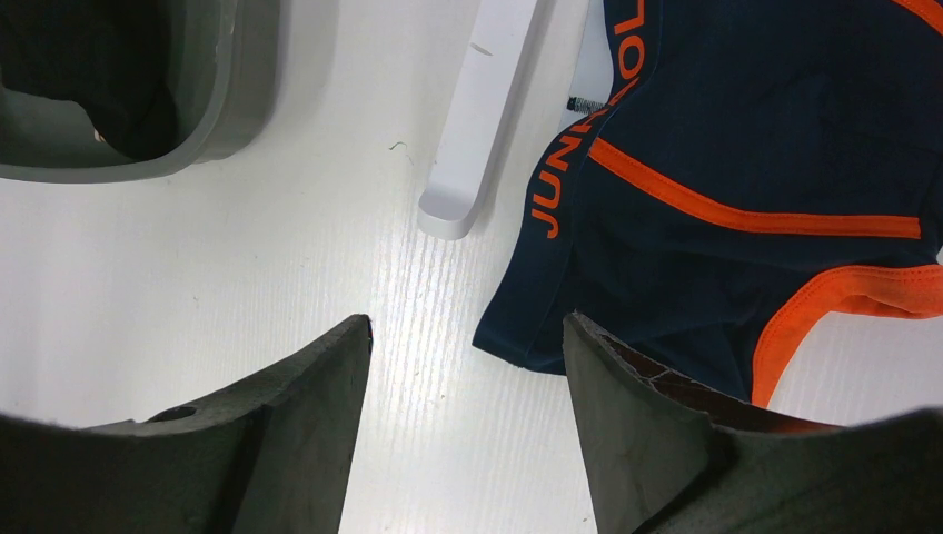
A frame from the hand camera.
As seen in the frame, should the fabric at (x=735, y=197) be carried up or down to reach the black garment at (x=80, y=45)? up
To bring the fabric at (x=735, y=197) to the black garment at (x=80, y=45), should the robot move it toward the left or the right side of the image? left
